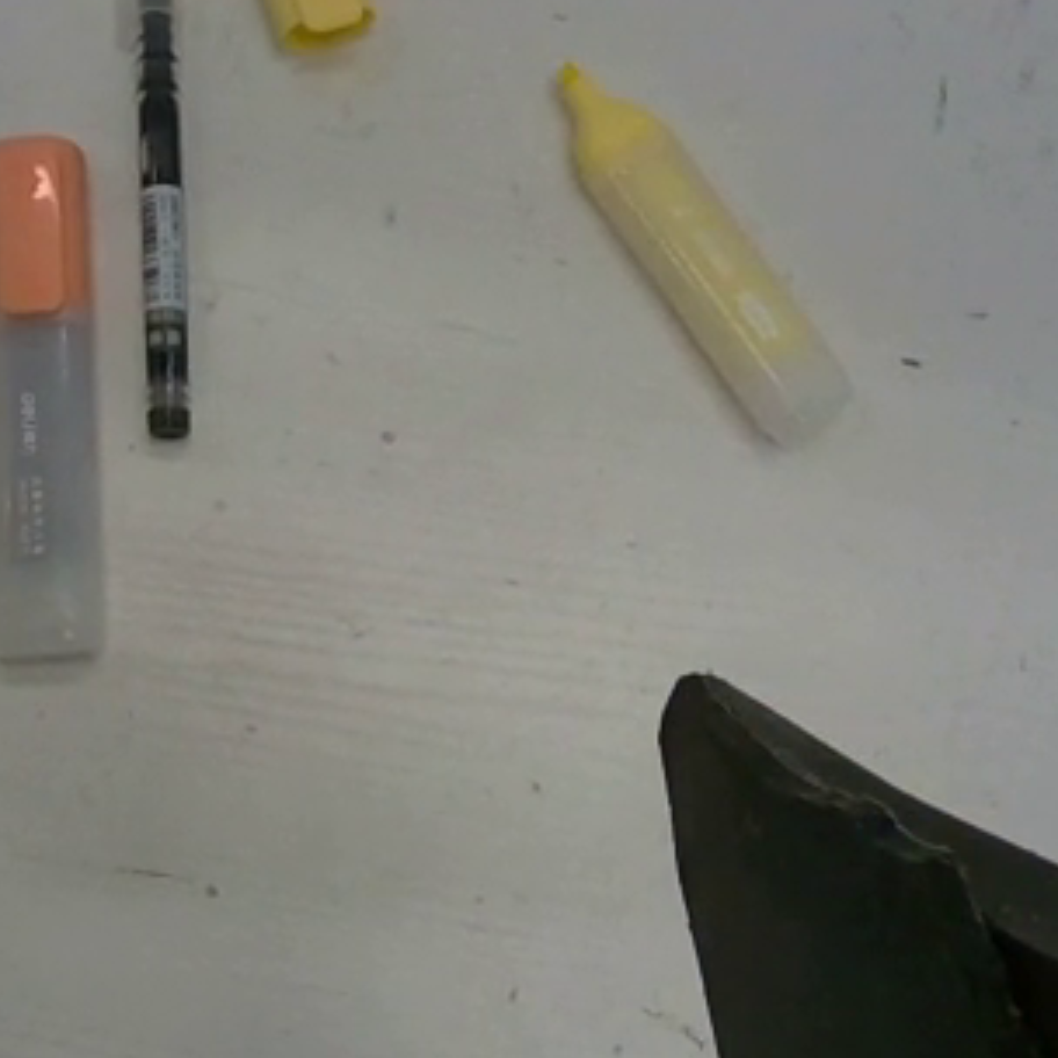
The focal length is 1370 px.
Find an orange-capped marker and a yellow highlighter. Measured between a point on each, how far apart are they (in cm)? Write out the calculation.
Orange-capped marker: pixel (36, 398), depth ≈ 29.8 cm
Yellow highlighter: pixel (704, 259), depth ≈ 30.9 cm
Gap across the image ≈ 15.3 cm
Depth gap = 30.9 - 29.8 = 1.1 cm
Straight-line distance = sqrt(gap across the image^2 + depth gap^2) = sqrt(15.3^2 + 1.1^2) = 15.3 cm
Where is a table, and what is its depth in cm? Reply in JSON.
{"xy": [304, 704], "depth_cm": 29.7}
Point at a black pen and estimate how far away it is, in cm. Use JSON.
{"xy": [161, 224], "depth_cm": 30.8}
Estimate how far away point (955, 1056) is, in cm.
8.1
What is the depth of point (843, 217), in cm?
32.7
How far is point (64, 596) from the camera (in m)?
0.29
